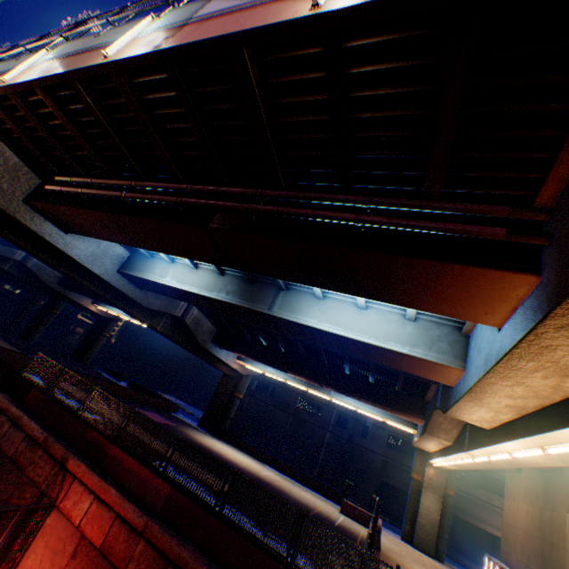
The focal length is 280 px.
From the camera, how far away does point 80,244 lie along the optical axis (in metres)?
14.6

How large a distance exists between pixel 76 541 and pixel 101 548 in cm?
109

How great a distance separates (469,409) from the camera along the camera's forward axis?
9.41m

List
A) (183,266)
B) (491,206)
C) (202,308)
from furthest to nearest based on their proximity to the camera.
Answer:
(202,308)
(183,266)
(491,206)

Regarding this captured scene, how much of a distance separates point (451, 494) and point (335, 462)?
56.4 ft

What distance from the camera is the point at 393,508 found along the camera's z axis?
34.7 m

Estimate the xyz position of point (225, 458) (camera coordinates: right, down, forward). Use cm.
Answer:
(-460, 1353, 2214)

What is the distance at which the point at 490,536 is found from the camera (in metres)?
31.2

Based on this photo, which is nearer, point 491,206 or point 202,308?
point 491,206

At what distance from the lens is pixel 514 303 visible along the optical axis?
17.9 feet

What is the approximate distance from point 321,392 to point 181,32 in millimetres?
25597

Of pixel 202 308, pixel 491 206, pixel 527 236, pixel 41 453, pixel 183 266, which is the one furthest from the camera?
pixel 202 308

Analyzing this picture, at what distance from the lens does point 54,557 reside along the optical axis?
9.06 m

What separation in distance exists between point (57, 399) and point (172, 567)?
8.97 meters

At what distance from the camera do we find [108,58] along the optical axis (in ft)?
20.6

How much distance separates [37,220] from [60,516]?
1182 centimetres

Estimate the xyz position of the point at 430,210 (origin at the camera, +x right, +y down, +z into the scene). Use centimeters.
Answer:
(290, -147, 564)

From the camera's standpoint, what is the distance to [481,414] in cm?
939

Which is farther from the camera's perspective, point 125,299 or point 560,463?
point 125,299

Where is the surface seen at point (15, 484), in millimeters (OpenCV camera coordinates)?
(-10199, 7569, 10789)

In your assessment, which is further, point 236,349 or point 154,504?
point 236,349

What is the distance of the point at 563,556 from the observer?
43.7ft

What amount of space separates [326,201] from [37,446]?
47.5 feet
